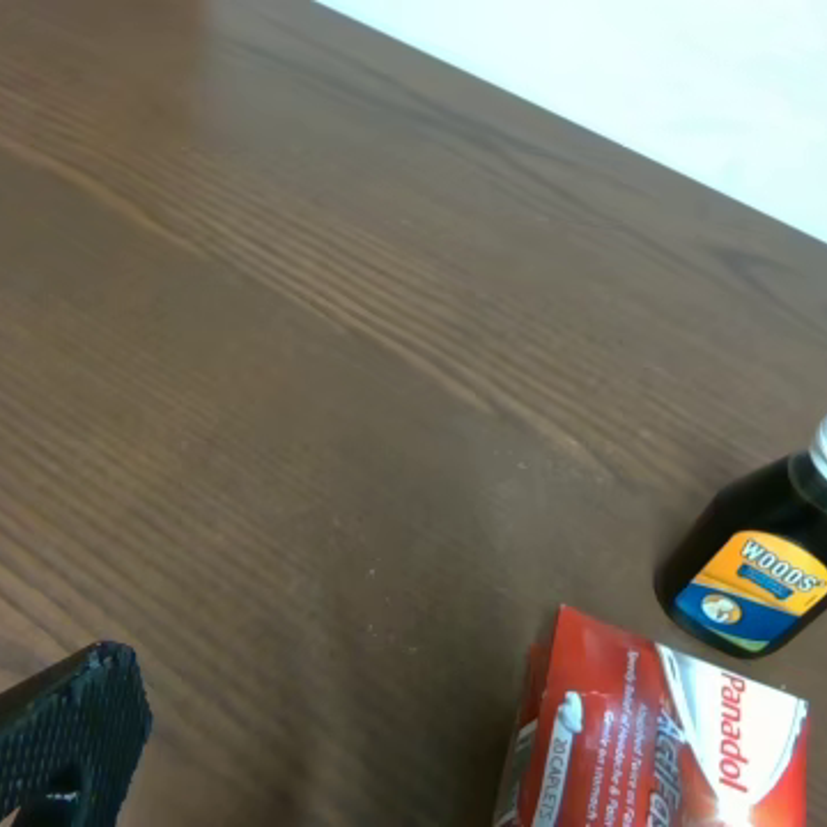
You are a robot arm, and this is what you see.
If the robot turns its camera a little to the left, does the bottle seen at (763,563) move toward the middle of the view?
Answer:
no
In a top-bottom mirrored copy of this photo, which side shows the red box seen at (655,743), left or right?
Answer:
right
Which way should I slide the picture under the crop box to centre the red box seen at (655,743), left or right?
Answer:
left
